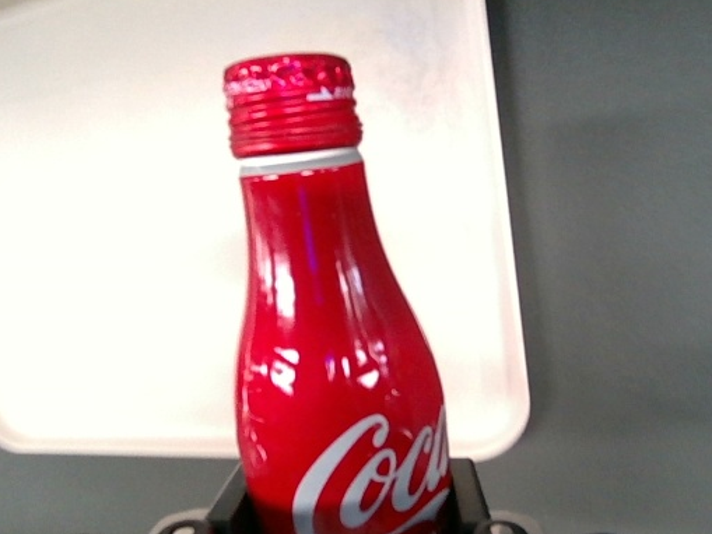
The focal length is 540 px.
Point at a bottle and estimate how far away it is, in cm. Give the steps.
Position in the image: (340, 401)
Opposite edges: (238, 354), (422, 337)
Size in the image = sqrt((422 - 238)^2 + (354 - 337)^2) = 185 px
Actual size: about 4.0 cm
Depth = focal length * actual size / size in the image = 540 * 4.0 / 185 = 11.7 cm
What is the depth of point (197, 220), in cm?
28.0
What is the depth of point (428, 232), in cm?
25.1
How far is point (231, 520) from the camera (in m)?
0.12
